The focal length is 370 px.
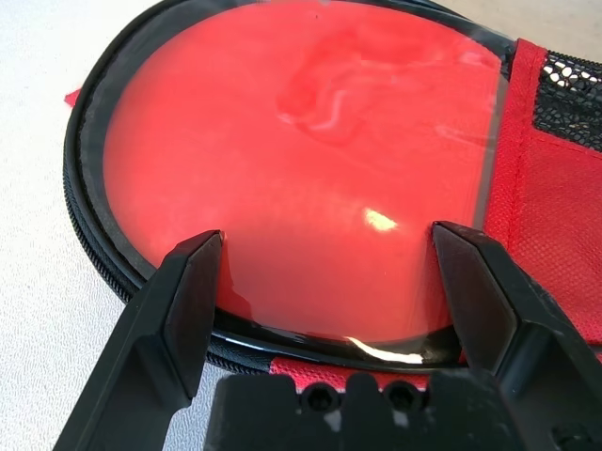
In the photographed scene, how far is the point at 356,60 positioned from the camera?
16.7 centimetres

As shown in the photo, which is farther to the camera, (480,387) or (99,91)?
(99,91)

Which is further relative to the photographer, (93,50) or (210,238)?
(93,50)

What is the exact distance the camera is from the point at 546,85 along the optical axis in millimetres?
153

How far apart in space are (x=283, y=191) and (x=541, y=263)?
90 mm

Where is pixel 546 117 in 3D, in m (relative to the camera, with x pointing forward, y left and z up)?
(0.148, -0.098, 0.044)

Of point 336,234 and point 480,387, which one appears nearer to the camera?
point 480,387

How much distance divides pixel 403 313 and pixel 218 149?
0.297 feet

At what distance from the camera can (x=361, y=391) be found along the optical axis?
6.2 cm

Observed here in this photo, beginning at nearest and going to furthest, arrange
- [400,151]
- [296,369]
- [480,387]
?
[480,387] → [296,369] → [400,151]

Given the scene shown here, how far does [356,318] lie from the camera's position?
114mm

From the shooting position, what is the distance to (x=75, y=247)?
14.3 centimetres

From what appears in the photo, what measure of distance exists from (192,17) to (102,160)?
88 millimetres

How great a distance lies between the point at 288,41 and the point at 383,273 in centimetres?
11.7

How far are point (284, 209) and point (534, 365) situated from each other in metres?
0.086

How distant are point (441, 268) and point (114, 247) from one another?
0.106 metres

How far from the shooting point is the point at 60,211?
14.8 cm

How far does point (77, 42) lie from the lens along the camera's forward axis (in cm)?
18.2

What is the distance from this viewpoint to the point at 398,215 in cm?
13.1

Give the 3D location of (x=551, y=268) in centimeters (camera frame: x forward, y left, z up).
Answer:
(12.1, -8.2, -1.4)

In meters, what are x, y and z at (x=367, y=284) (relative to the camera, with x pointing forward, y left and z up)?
(0.119, -0.021, -0.018)

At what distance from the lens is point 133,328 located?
7.5 centimetres

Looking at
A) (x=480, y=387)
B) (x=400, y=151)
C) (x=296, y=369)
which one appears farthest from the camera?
(x=400, y=151)
